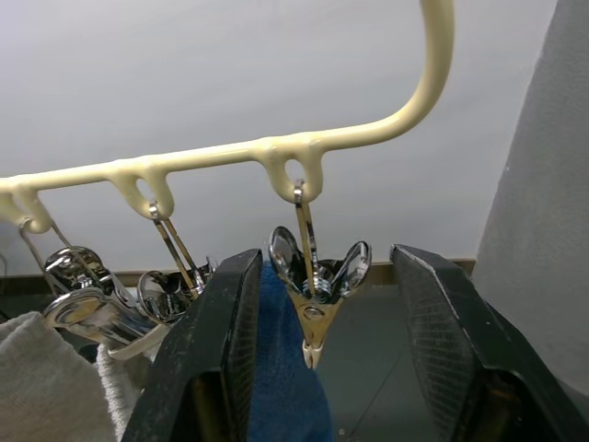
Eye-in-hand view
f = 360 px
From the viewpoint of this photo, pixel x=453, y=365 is 7 centimetres away.
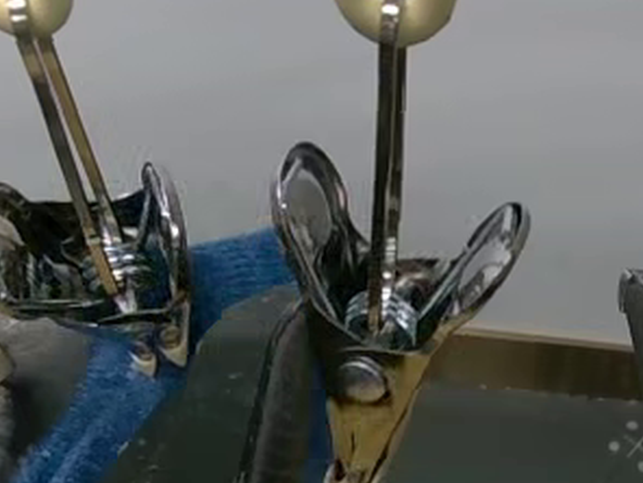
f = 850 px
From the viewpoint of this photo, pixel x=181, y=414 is 8 centimetres away.
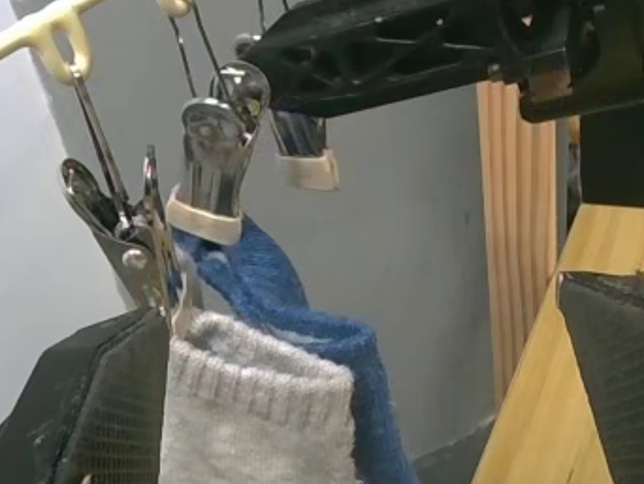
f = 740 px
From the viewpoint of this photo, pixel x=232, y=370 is 18 centimetres away.
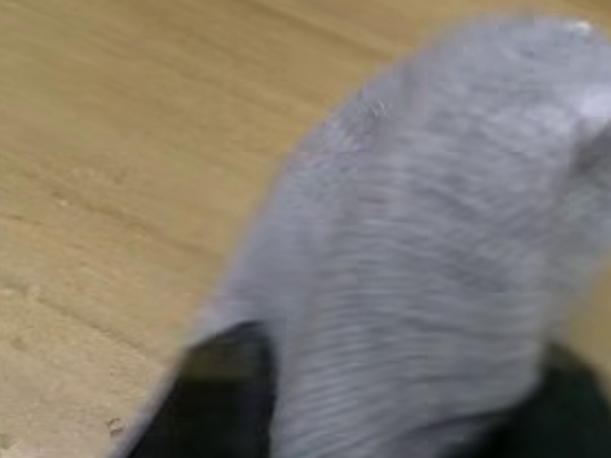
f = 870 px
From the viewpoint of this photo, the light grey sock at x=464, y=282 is 7 centimetres away.
